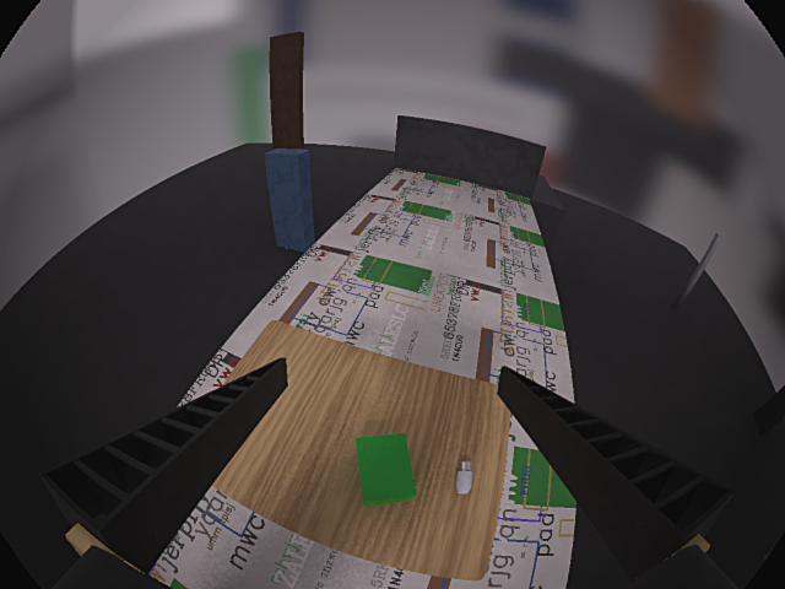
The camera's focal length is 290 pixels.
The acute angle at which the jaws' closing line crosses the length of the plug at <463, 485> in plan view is 80°.
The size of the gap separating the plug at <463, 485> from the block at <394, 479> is 5.2 cm.
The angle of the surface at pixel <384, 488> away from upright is 90°.
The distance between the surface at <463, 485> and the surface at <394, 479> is 8.4 cm.
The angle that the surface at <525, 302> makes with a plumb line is 90°.
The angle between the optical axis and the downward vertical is 48°.
